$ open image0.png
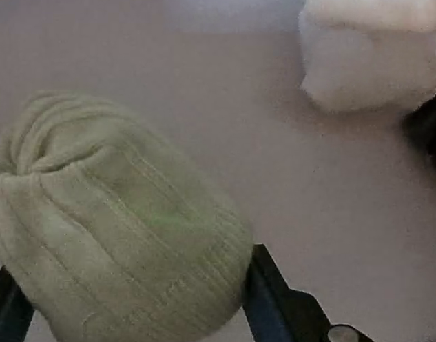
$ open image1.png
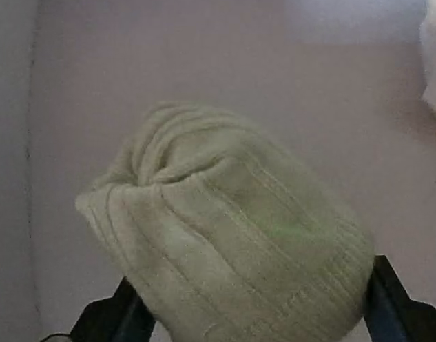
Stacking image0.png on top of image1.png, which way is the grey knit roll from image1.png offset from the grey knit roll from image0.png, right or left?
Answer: right
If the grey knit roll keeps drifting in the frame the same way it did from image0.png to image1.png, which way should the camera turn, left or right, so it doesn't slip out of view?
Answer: right
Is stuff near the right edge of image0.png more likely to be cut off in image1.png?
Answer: yes
